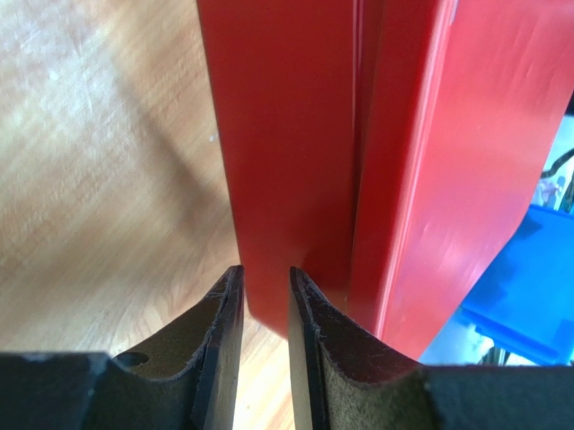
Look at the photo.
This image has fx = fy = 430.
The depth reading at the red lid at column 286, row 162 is 0.137 m.
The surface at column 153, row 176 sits 0.129 m from the camera.
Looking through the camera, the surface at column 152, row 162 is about 0.127 m away.
